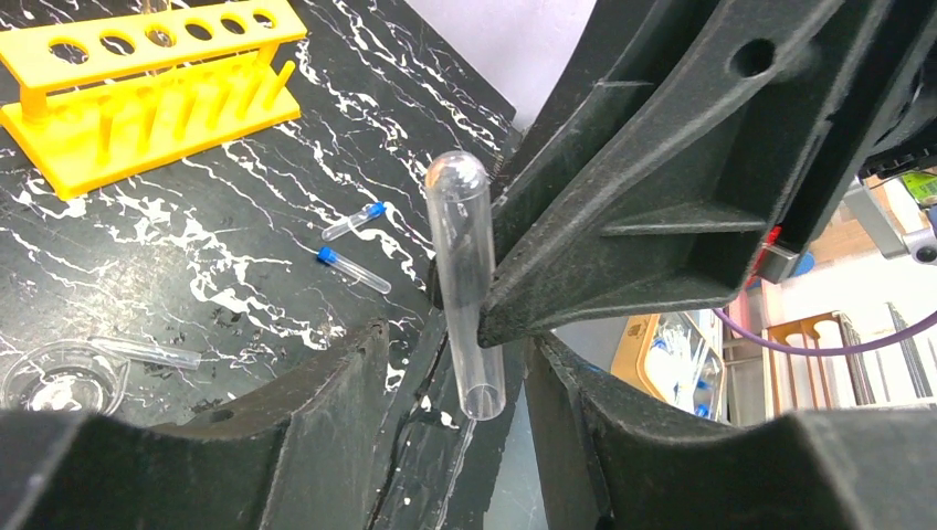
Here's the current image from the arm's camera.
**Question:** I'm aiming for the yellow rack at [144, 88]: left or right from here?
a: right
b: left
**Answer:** b

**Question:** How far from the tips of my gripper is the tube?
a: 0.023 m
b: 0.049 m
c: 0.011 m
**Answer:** b

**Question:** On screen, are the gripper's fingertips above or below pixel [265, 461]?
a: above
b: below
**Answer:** a

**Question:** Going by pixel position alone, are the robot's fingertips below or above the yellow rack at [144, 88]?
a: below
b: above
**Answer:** a

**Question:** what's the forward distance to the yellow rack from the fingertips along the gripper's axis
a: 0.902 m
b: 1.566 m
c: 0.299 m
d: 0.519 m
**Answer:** c

